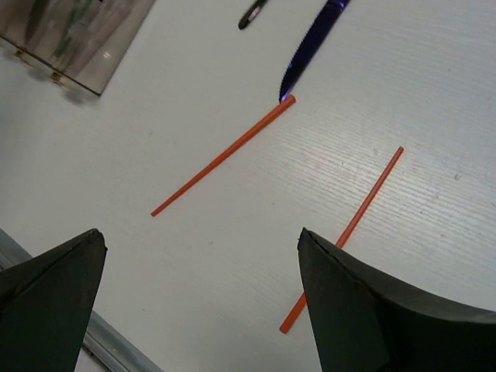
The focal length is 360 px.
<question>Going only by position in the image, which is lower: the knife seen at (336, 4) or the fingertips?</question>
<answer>The fingertips.</answer>
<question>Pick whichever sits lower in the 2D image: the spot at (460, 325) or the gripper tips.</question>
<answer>The spot at (460, 325).</answer>
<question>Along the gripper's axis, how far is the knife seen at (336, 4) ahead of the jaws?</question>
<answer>11.1 inches.</answer>
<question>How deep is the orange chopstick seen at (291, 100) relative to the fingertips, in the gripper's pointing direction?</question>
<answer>8.3 inches.</answer>
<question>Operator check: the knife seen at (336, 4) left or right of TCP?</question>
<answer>Right.</answer>
